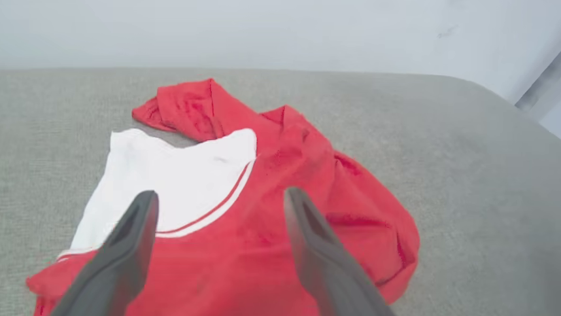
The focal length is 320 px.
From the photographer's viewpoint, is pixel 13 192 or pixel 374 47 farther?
pixel 374 47

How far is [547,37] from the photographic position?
0.955m

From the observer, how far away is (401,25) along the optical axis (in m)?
0.734

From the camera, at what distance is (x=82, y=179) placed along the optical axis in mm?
231

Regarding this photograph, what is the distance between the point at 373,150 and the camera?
1.182ft

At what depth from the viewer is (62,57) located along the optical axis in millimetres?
491

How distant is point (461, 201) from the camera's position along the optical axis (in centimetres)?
33.8

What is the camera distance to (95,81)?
0.345 metres

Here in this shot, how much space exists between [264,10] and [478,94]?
402 mm

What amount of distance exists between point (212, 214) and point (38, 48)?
0.478 metres

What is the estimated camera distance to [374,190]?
26.6 cm

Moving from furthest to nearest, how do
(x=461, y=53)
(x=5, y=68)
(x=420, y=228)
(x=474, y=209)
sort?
(x=461, y=53) > (x=5, y=68) > (x=474, y=209) > (x=420, y=228)

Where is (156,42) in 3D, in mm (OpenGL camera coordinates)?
(-216, 202, -543)

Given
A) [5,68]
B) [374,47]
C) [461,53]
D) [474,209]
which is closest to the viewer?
[474,209]

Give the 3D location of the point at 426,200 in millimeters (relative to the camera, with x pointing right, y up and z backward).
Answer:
(139, -41, -324)

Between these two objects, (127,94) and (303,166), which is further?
(127,94)

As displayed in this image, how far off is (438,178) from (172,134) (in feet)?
0.906

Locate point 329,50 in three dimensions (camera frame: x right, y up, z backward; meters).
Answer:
(0.101, 0.225, -0.703)

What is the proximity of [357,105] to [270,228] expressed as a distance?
29.1 cm

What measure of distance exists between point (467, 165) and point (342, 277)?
37.9 cm

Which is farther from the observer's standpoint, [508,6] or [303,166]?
[508,6]

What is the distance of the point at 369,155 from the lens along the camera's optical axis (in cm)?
35.1

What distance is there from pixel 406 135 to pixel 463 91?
0.888ft
